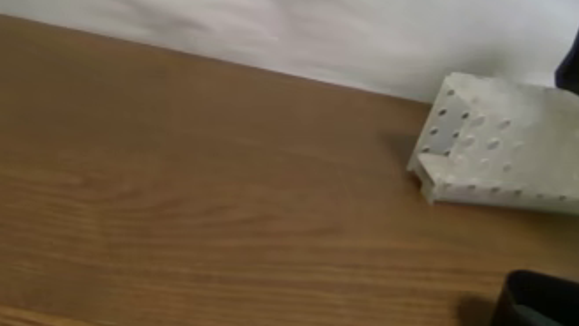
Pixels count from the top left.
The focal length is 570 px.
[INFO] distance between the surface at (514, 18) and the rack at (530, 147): 0.201 m
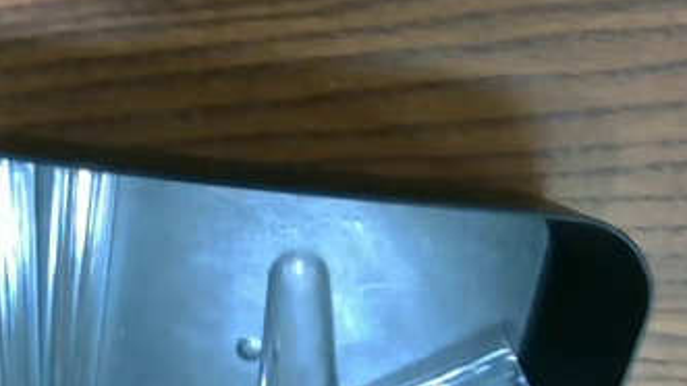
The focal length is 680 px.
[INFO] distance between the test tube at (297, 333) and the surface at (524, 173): 0.078 m
